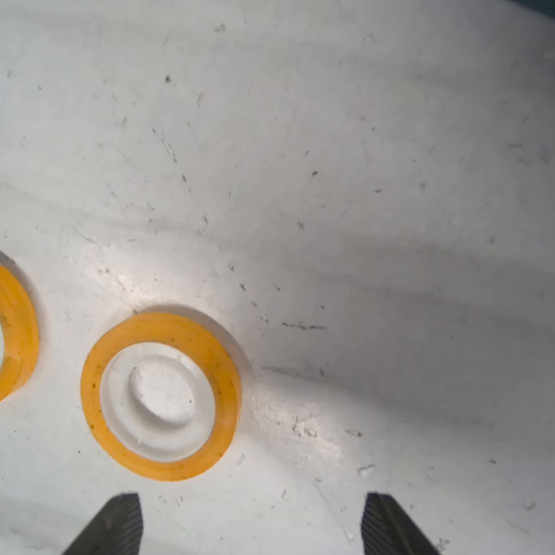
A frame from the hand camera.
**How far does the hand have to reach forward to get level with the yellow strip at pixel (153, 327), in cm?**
4

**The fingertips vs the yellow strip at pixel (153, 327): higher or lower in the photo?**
lower

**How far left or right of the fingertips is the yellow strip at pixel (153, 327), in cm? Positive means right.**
-3

